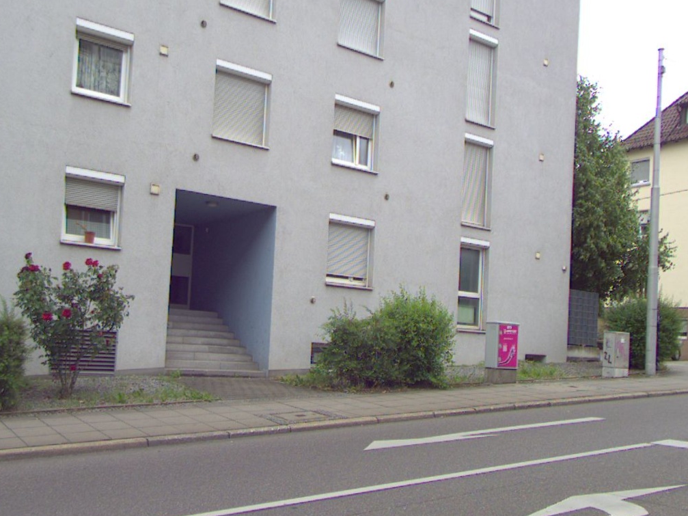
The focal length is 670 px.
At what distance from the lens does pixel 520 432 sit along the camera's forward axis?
29.8 ft

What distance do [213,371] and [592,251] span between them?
1395 centimetres

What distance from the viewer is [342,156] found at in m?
16.6

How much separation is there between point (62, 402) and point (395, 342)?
6632 millimetres

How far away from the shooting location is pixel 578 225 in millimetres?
22760

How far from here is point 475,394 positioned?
12.6 metres

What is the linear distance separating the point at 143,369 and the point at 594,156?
17652mm

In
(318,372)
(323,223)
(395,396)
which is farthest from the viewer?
(323,223)

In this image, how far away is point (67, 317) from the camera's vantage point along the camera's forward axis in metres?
10.4

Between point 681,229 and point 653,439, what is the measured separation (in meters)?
34.0

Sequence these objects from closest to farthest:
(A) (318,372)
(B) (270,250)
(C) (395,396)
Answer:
(C) (395,396)
(A) (318,372)
(B) (270,250)

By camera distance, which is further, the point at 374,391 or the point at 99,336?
the point at 374,391

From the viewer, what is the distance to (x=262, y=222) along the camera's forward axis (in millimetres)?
15241

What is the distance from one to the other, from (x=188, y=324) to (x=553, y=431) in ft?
28.6

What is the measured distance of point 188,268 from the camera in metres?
18.0

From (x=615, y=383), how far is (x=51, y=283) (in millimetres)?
11798

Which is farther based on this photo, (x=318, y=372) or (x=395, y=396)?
(x=318, y=372)

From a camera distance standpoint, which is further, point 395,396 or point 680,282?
point 680,282

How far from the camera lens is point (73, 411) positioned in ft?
29.0

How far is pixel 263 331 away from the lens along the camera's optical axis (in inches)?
583

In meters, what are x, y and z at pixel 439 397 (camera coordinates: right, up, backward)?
(1.63, -2.35, -12.05)

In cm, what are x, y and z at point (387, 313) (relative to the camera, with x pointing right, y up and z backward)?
(84, -108, -1380)

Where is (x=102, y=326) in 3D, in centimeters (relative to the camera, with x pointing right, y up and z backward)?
(-392, -106, -1045)
